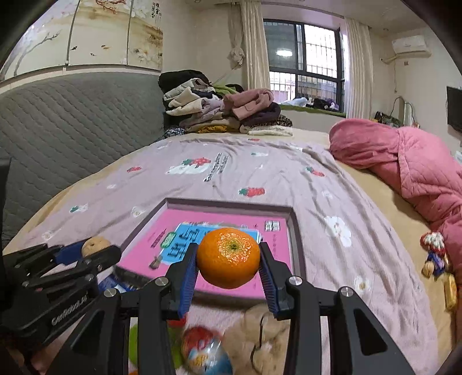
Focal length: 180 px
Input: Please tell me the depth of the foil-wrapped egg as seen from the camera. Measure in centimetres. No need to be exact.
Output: 12 cm.
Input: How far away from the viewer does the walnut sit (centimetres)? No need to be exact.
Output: 13 cm.
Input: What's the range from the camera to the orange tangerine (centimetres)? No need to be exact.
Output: 10 cm.
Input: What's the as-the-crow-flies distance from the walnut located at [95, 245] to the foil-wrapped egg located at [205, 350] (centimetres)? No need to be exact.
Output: 15 cm.
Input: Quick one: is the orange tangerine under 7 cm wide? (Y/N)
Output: Y.
